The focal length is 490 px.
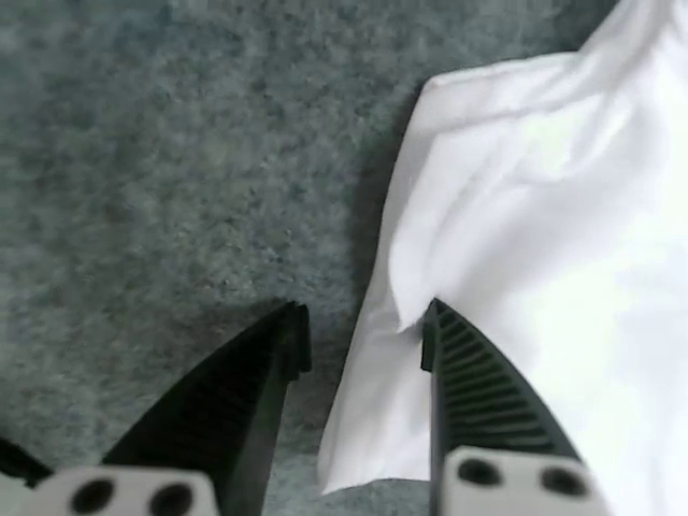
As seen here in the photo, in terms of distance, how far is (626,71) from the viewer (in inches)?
3.60

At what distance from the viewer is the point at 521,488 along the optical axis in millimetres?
72

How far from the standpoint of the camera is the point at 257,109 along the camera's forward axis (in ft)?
0.326

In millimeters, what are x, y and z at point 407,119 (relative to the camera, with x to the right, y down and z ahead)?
(14, -27, 100)

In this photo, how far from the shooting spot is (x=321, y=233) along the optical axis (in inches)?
4.45

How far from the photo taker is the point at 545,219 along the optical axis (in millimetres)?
109

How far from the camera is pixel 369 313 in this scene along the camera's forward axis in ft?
0.402

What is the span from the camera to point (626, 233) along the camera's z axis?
0.108 m

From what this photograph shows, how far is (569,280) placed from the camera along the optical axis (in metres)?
0.115

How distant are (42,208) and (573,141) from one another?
116mm

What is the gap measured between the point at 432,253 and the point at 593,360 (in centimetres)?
5.3

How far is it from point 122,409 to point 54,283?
4.5cm

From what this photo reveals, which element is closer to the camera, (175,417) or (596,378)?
(175,417)

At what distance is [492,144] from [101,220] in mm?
88

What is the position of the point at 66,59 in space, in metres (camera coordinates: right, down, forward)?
(-0.052, -0.037, 0.094)

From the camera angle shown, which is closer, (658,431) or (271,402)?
(271,402)

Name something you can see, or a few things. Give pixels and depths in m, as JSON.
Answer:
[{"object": "white shirt", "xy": [516, 194], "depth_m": 0.107}]

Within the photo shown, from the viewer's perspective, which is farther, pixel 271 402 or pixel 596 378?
pixel 596 378
